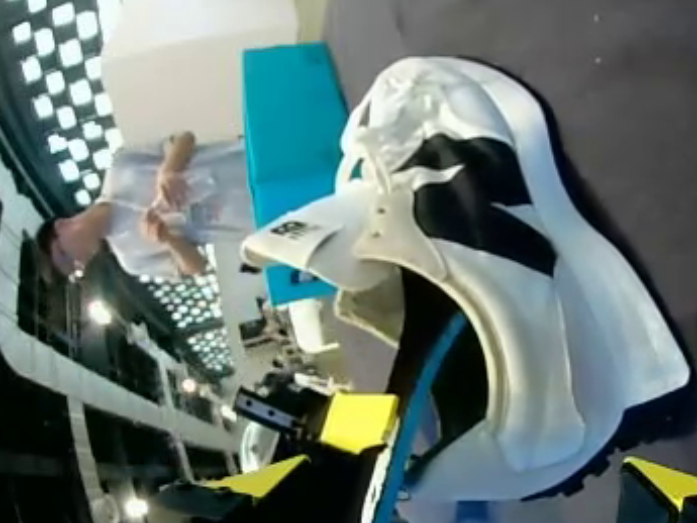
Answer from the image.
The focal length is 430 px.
> distance camera the surface at x=635, y=485
Report lengths in inches. Leave out the unit.
3.0
> Compute the norm of the vector from the surface at x=651, y=453 to the surface at x=649, y=174. Report lengths in inches. Leave out the unit.
5.5
> Depth of the surface at x=194, y=443 from the viewer in inches? Leave out the unit.
276.3
> Estimate the camera's range to the surface at x=651, y=453. Report lengths in inches. Leave out the unit.
6.2
> I want to know how far the surface at x=194, y=443 is from the surface at x=596, y=360. Report lengths in inches. Leave out the unit.
321.5
> How far from the camera would you say the surface at x=649, y=174 is in inches? Leave out the unit.
5.6
> Camera distance of the surface at x=164, y=340 in inches? Leave out the unit.
289.5
